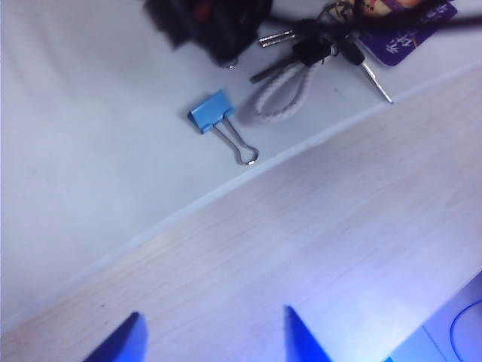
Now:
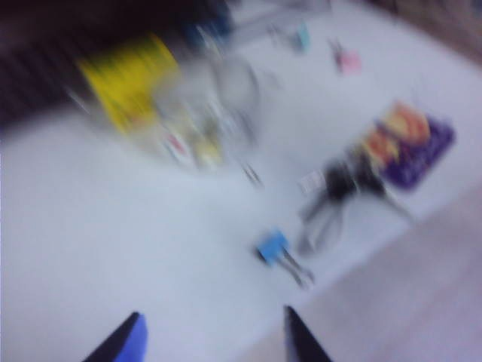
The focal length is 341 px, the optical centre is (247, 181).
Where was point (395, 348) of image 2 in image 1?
[330, 241]
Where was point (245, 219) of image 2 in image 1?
[178, 68]
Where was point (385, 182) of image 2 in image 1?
[365, 52]
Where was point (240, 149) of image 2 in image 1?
out of view
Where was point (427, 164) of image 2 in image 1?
[417, 37]
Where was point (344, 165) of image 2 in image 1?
[320, 22]
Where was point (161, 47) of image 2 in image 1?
out of view
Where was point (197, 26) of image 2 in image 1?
out of view
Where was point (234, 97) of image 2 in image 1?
out of view
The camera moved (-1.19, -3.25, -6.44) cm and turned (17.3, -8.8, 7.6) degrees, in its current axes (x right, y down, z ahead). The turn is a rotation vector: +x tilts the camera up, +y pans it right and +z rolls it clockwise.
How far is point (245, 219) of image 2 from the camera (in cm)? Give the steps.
In image 1: (178, 68)
Lens distortion: small
Corrected for the turn = (178, 68) rotated by (-17.3, 8.8, -7.6) degrees = (227, 182)
Disparity in y = 182 - 219 = -37 px
Pixels from centre = 182 - 181 = 1 px
Depth = (focal length * move down - pixels from centre * move ahead) / disparity = (341 * (-3.25) - 1 * (-6.44)) / (-37) = (-1108.25 - (-6.44)) / (-37) = -1101.81 / (-37) = 29.8 cm
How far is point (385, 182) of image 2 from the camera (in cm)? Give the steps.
In image 1: (365, 52)
Lens distortion: small
Corrected for the turn = (365, 52) rotated by (-17.3, 8.8, -7.6) degrees = (405, 139)
Disparity in y = 139 - 182 = -43 px
Pixels from centre = 139 - 181 = -42 px
Depth = (focal length * move down - pixels from centre * move ahead) / disparity = (341 * (-3.25) - (-42) * (-6.44)) / (-43) = (-1108.25 - 270.48) / (-43) = -1378.73 / (-43) = 32.1 cm
